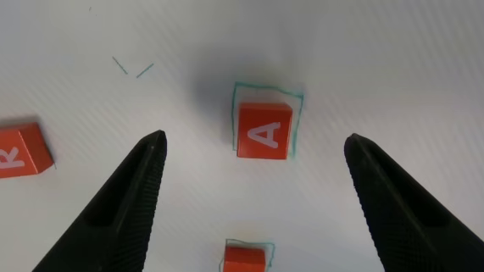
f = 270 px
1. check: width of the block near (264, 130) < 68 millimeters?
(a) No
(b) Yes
(b) Yes
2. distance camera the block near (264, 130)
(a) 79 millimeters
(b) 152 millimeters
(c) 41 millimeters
(b) 152 millimeters
